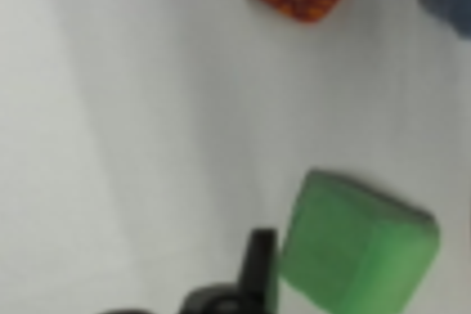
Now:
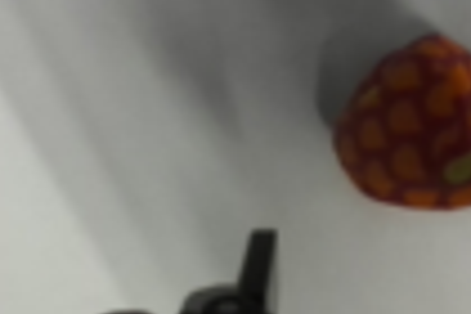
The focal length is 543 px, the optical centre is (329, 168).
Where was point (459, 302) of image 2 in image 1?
[310, 114]
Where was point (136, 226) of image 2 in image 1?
[82, 4]
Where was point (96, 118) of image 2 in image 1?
out of view
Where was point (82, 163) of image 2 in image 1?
out of view
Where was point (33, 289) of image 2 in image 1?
out of view
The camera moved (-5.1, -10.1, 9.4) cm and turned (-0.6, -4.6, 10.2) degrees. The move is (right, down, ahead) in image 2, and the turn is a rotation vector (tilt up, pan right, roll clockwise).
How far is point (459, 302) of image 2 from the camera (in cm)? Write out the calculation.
In image 1: (310, 114)
Lens distortion: small
Corrected for the turn = (310, 114) rotated by (0.6, 4.6, -10.2) degrees = (344, 109)
Parallax in y = 109 − 302 = -193 px
Pixels from centre = 109 − 168 = -59 px
Depth = (focal length × move down − pixels from centre × move ahead) / parallax = (543 × (-10.1) − (-59) × 9.4) / (-193) = (-5484.3 − (-554.6)) / (-193) = -4929.7 / (-193) = 25.5 cm
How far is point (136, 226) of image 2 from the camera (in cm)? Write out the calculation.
In image 1: (82, 4)
Lens distortion: small
Corrected for the turn = (82, 4) rotated by (0.6, 4.6, -10.2) degrees = (108, 45)
Parallax in y = 45 − 226 = -181 px
Pixels from centre = 45 − 168 = -123 px
Depth = (focal length × move down − pixels from centre × move ahead) / parallax = (543 × (-10.1) − (-123) × 9.4) / (-181) = (-5484.3 − (-1156.2)) / (-181) = -4328.1 / (-181) = 23.9 cm
